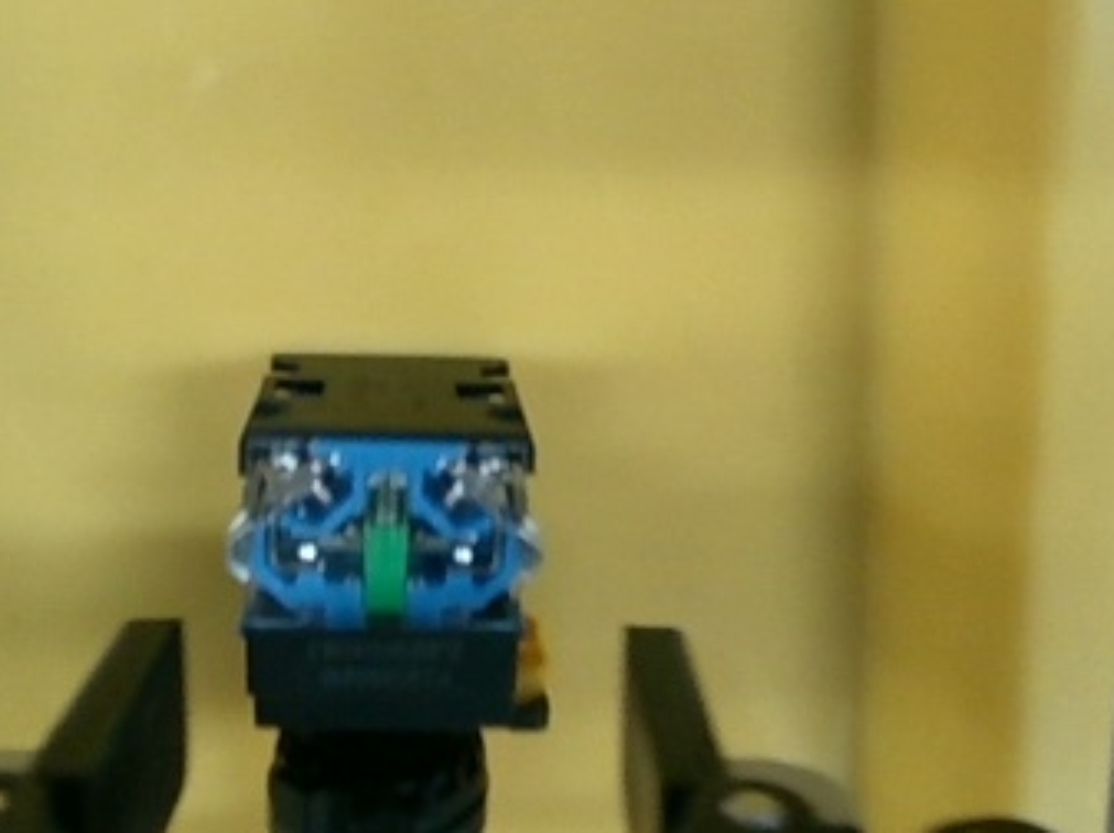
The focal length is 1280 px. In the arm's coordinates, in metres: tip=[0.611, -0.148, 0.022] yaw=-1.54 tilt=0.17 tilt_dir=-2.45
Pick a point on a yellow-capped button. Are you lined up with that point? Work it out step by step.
Yellow-capped button: at (381, 586)
Spot straight below the gripper: (410, 692)
Offset right in the picture ≈ -0.002 m
Offset up in the picture ≈ 0.020 m
Picture right, in the arm's axes = (cos(yaw), sin(yaw)) = (cos(-1.54), sin(-1.54)) = (0.031, -1.000)
Picture up, in the arm's axes = (-sin(yaw), cos(yaw)) = (1.000, 0.031)
Move = offset right · picture right + offset up · picture up = -0.002 · (0.031, -1.000) + 0.020 · (1.000, 0.031) = (0.020, 0.003) m
Target = tip + move = (0.611, -0.148) + (0.020, 0.003) = (0.631, -0.145) m
Length of the move = √(0.020² + 0.003²) = 0.02022 m
Lined up (within 0.02 m)? 0.02022 ≥ 0.02, so no
